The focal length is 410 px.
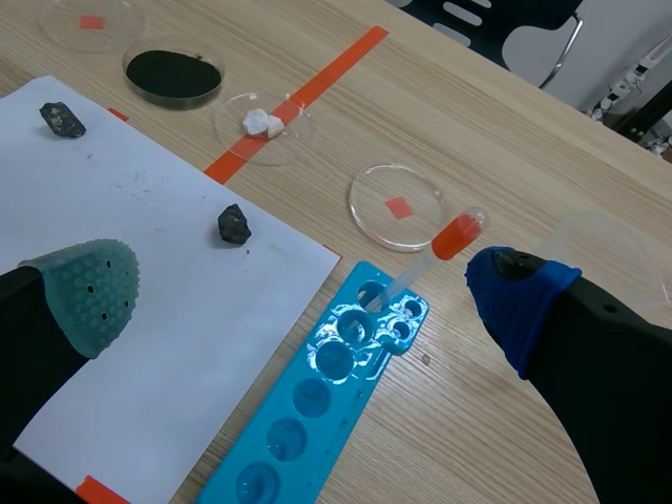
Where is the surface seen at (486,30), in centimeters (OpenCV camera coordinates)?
(36.6, -55.8, 103.5)

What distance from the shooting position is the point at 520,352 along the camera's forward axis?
0.097 meters

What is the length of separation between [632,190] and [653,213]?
0.110 ft

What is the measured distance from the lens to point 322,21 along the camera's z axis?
481mm

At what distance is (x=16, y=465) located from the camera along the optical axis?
21.3 centimetres

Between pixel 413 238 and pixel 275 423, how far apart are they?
0.199 metres

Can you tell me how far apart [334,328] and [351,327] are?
0.011 meters

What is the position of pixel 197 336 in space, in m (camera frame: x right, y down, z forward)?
(-0.095, 0.057, 0.268)

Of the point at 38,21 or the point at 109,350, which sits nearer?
the point at 109,350

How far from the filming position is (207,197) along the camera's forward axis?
12.68 inches

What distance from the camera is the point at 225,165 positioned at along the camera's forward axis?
34.3cm

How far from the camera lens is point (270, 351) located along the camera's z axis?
27.4cm

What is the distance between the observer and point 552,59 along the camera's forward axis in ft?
4.985

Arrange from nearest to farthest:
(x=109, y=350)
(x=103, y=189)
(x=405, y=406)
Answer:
(x=109, y=350)
(x=405, y=406)
(x=103, y=189)

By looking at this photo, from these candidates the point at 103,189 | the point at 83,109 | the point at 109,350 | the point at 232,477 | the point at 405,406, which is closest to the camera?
the point at 232,477

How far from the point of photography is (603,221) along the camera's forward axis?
425mm

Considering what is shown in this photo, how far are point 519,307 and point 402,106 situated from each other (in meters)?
0.381

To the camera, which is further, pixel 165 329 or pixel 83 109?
pixel 83 109

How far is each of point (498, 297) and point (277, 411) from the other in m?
0.141

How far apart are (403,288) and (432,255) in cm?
3.4

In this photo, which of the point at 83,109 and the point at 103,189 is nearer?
the point at 103,189

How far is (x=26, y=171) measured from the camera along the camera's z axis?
0.971ft

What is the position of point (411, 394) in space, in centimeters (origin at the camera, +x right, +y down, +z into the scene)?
(4.7, 10.0, 28.3)
